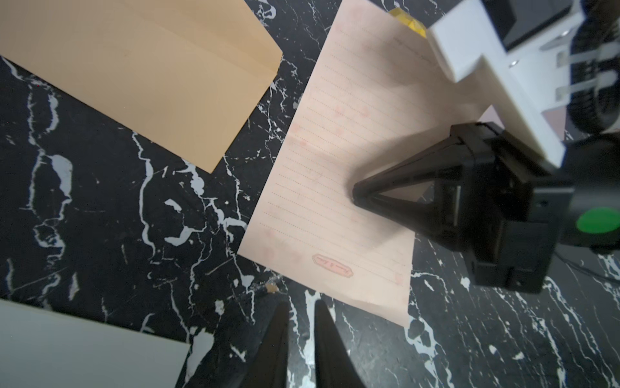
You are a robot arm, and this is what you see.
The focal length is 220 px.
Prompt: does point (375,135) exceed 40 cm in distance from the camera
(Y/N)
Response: N

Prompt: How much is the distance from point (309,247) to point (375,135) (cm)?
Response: Somewhere around 10.0 cm.

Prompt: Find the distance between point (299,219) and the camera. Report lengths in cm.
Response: 16.6 cm.

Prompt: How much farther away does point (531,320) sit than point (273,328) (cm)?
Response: I'd say 13.0 cm.

